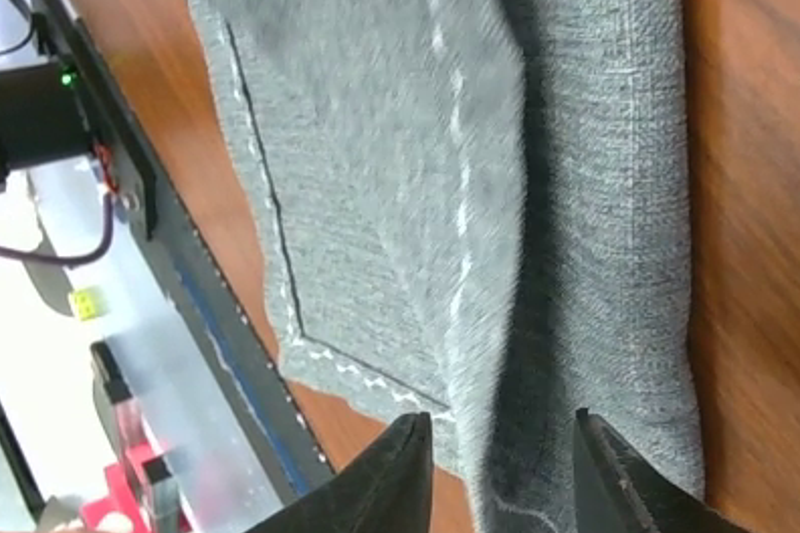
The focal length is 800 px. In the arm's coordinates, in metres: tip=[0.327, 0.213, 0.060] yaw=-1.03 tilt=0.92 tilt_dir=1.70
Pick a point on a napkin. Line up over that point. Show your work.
Napkin: pixel (431, 142)
Going straight down, the gripper lands at: (632, 360)
Gap right in the image ≈ -0.071 m
Gap up in the image ≈ 0.030 m
Image right, in the arm's axes = (cos(yaw), sin(yaw)) = (cos(-1.03), sin(-1.03)) = (0.515, -0.857)
Image up, in the arm's axes = (-sin(yaw), cos(yaw)) = (0.857, 0.515)
Move = gap right × image right + gap up × image up = -0.071 × (0.515, -0.857) + 0.030 × (0.857, 0.515) = (-0.011, 0.076) m
Target = tip + move = (0.327, 0.213) + (-0.011, 0.076) = (0.316, 0.289) m
Length of the move = √((-0.011)² + 0.076²) = 0.077 m
Lined up before the move (within 0.02 m)? 0.077 ≥ 0.02, so no
